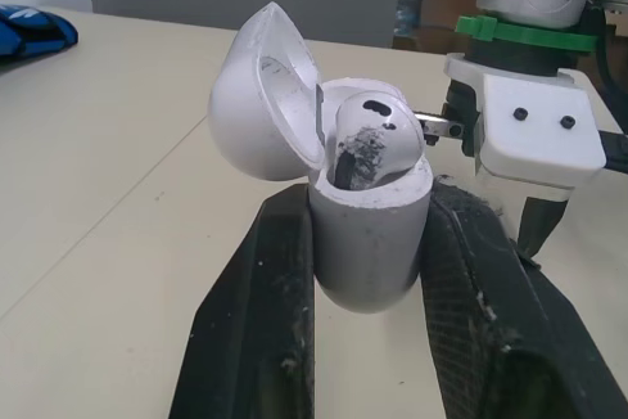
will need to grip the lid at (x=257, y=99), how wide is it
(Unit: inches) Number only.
0.7
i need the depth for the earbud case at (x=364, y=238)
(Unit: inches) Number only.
3.1
